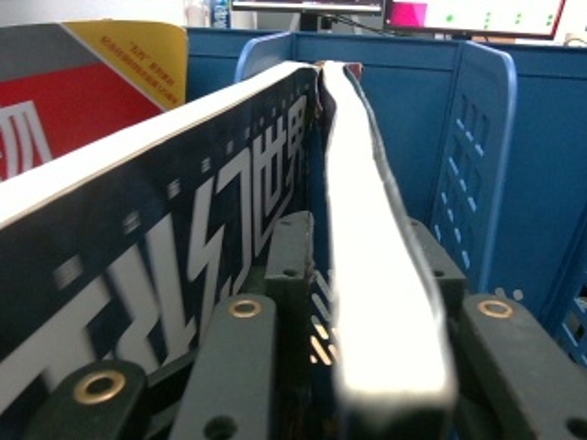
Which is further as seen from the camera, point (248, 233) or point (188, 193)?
point (248, 233)

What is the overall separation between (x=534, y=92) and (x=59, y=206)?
20.8cm

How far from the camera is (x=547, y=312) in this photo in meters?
0.232

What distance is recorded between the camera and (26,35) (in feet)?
0.446

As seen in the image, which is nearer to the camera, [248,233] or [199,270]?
[199,270]

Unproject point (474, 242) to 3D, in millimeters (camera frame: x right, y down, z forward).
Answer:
(62, 8, 133)

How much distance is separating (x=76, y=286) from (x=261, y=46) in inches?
4.63

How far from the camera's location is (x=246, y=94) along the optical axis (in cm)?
9.6

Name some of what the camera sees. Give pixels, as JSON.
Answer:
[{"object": "thin upright book", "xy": [373, 275]}]

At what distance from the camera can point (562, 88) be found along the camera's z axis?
181 millimetres

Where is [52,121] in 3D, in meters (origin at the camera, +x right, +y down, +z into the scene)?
(-0.088, -0.036, 0.149)

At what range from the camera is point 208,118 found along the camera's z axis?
3.26 inches

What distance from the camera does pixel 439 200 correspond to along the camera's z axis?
0.198 metres

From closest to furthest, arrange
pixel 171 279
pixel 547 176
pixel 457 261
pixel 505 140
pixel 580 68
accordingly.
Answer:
pixel 171 279
pixel 505 140
pixel 457 261
pixel 580 68
pixel 547 176

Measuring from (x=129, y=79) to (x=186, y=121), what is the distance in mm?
115

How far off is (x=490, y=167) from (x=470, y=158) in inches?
1.05

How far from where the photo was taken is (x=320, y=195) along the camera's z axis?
21.7 centimetres

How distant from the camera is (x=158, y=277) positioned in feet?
0.238
